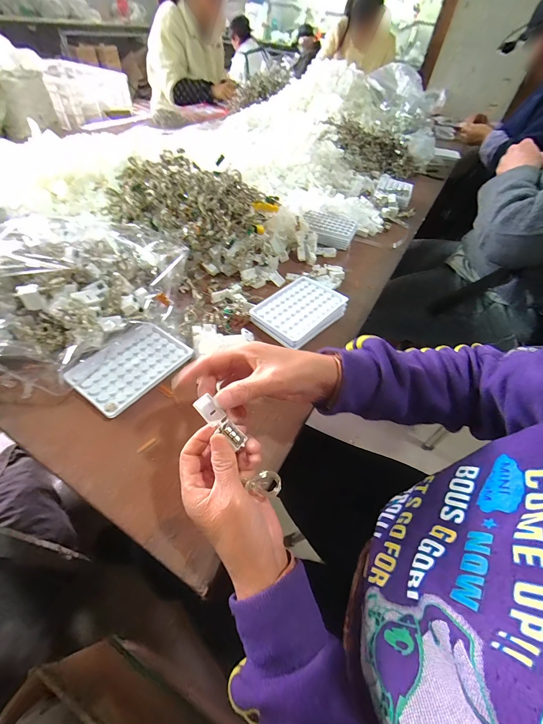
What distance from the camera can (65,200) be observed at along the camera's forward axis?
0.55m

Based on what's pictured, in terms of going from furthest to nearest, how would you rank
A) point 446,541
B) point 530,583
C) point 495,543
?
point 446,541 → point 495,543 → point 530,583

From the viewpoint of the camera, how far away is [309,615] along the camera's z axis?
0.736 feet

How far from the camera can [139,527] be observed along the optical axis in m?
0.27

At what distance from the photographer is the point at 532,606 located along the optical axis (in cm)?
17.4

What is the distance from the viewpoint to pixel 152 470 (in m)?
0.30

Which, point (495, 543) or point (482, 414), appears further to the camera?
point (482, 414)

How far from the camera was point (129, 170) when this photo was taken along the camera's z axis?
0.56 meters

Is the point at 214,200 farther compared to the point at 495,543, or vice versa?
the point at 214,200

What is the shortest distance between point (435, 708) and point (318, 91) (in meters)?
1.73

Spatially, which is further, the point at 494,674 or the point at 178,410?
the point at 178,410

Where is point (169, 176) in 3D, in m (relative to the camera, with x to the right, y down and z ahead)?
(-0.183, -0.332, 0.521)

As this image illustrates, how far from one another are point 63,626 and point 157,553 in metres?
0.71

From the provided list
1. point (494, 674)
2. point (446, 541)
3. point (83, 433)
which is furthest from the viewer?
point (83, 433)

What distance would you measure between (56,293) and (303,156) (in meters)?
0.75

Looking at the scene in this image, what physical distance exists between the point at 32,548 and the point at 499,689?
2.187 ft

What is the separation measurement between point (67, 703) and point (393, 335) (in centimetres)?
91.5

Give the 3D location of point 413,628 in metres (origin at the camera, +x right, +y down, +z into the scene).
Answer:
(0.104, 0.195, 0.214)

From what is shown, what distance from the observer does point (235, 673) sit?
0.22 m

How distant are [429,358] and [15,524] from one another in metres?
0.81

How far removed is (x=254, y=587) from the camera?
21.7 centimetres

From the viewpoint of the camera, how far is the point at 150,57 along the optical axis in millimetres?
1622

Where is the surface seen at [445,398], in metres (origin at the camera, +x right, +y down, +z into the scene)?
(0.183, 0.038, 0.307)
